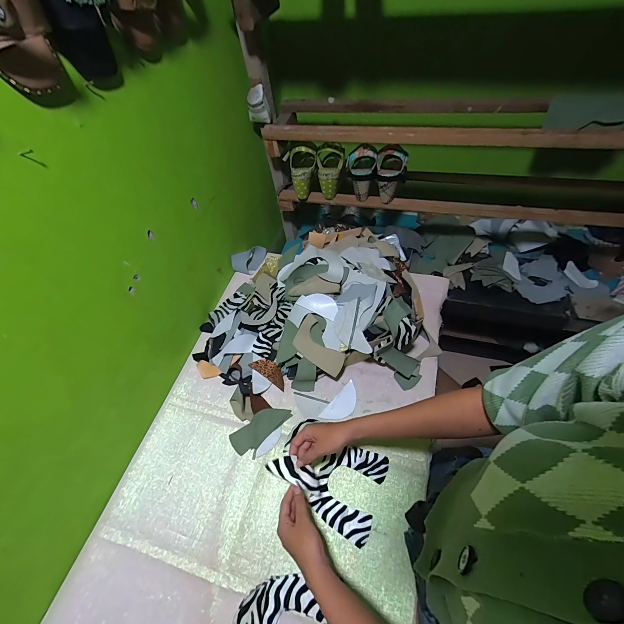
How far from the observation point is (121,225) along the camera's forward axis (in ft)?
1.736

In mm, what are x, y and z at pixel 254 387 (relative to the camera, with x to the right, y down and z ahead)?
(-135, 177, 703)

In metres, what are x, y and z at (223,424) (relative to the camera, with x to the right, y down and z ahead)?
(-0.201, 0.258, 0.681)

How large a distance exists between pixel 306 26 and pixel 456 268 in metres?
0.894

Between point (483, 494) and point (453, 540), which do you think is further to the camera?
point (453, 540)

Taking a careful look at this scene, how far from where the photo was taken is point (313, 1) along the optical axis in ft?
2.693

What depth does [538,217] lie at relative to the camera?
80.9 centimetres

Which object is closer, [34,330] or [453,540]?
[453,540]

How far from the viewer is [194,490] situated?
603mm

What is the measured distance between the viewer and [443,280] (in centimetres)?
84.1

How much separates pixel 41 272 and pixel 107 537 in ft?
1.677

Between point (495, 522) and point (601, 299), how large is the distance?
1007 mm

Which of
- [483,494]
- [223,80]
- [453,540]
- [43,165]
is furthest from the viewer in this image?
[223,80]

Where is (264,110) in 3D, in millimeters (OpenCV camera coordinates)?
(-128, -547, 809)

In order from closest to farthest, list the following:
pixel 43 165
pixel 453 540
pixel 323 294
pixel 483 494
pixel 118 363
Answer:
1. pixel 483 494
2. pixel 453 540
3. pixel 43 165
4. pixel 118 363
5. pixel 323 294

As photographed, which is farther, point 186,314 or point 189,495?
point 186,314

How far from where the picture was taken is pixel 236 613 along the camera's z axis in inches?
19.19

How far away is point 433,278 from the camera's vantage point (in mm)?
839

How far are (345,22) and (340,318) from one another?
0.861 m

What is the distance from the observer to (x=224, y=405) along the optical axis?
706 millimetres

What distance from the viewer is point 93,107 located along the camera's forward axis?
1.468 ft

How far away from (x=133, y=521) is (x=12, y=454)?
0.264 metres

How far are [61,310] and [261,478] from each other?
18.46 inches
